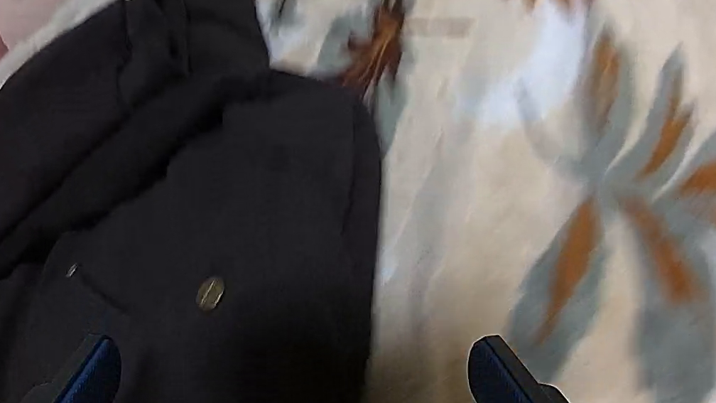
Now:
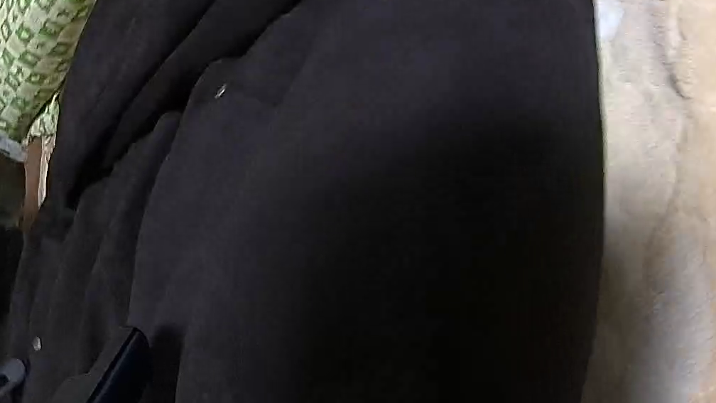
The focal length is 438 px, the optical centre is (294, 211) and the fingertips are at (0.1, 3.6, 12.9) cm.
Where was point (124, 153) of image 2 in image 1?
out of view
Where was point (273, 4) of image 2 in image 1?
[119, 192]
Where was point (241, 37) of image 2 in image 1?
[90, 214]
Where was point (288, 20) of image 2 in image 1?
[130, 217]
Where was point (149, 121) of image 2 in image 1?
[9, 267]
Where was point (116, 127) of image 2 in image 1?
out of view
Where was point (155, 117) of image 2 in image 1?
[14, 265]
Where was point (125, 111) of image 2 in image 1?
out of view
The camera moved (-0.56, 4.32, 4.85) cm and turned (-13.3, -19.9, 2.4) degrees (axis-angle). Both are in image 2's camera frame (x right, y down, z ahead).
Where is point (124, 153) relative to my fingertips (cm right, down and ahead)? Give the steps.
Match in image 1: out of view, so can't triangulate
Estimated depth ≈ 33.1 cm
Right of the camera ≈ -13.7 cm
Down from the camera ≈ -4.6 cm
Offset = (right, down, depth) − fingertips = (-13.7, -4.6, 33.1) − (0.1, 3.6, 12.9) = (-13.8, -8.2, 20.2) cm
Between the fingers? no
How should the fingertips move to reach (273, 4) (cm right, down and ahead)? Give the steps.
Match in image 1: (119, 192)
Lens distortion: too large to triangulate
Estimated depth ≈ 22.2 cm
Right of the camera ≈ -1.1 cm
Down from the camera ≈ -11.4 cm
Offset = (right, down, depth) − fingertips = (-1.1, -11.4, 22.2) − (0.1, 3.6, 12.9) = (-1.2, -15.0, 9.3) cm
Between the fingers? no
